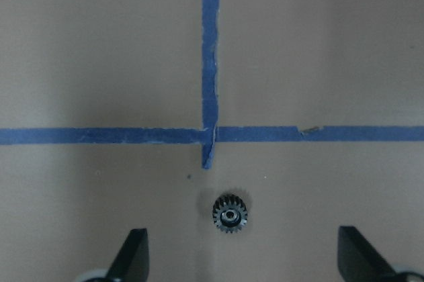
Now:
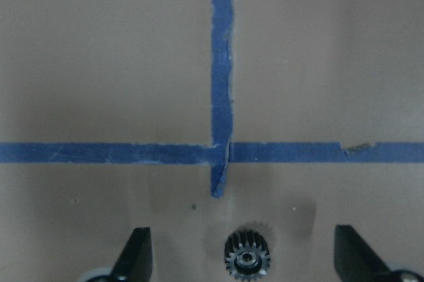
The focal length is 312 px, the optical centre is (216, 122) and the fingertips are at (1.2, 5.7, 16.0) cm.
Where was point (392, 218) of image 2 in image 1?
[339, 184]
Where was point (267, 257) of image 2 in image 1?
[245, 212]
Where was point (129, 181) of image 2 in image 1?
[139, 157]
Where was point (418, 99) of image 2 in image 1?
[352, 94]
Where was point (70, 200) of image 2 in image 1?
[94, 172]
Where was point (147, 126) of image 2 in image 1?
[154, 115]
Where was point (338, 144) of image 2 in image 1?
[296, 127]
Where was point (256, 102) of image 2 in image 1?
[235, 96]
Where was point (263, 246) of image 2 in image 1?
[241, 204]
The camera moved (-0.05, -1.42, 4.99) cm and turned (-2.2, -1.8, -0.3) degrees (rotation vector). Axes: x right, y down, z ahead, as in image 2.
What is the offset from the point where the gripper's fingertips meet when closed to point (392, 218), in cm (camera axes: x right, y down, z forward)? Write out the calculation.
Match in image 1: (339, 184)
Lens distortion: small
Without the rotation = (339, 184) rotated by (2.2, 1.8, 0.3) degrees = (349, 173)
Parallax in y = 173 − 218 = -45 px
Pixels from centre = 173 − 122 = 51 px
Depth = (focal length × move down − pixels from centre × move ahead) ÷ parallax = (312 × (-1.42) − 51 × 4.99) ÷ (-45) = (-443.04 − 254.49) ÷ (-45) = -697.53 ÷ (-45) = 15.5 cm
Right of the camera = (x − centre x) × depth ÷ focal length = (392 − 216) × 15.5 ÷ 312 = 8.7 cm
Down from the camera = (y − centre y) × depth ÷ focal length = (218 − 122) × 15.5 ÷ 312 = 4.8 cm
From the fingertips = (right, down, depth) − fingertips = (8.7, 4.8, 15.5) − (1.2, 5.7, 16.0) = (7.5, -0.9, -0.5) cm
Between the fingers? no
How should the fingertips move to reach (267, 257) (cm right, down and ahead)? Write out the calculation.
Match in image 1: (245, 212)
Lens distortion: small
Without the rotation = (245, 212) rotated by (2.2, 1.8, 0.3) degrees = (254, 200)
Parallax in y = 200 − 257 = -57 px
Pixels from centre = 200 − 122 = 78 px
Depth = (focal length × move down − pixels from centre × move ahead) ÷ parallax = (312 × (-1.42) − 78 × 4.99) ÷ (-57) = (-443.04 − 389.22) ÷ (-57) = -832.26 ÷ (-57) = 14.6 cm
Right of the camera = (x − centre x) × depth ÷ focal length = (267 − 216) × 14.6 ÷ 312 = 2.4 cm
Down from the camera = (y − centre y) × depth ÷ focal length = (257 − 122) × 14.6 ÷ 312 = 6.3 cm
From the fingertips = (right, down, depth) − fingertips = (2.4, 6.3, 14.6) − (1.2, 5.7, 16.0) = (1.2, 0.6, -1.4) cm
Between the fingers? yes
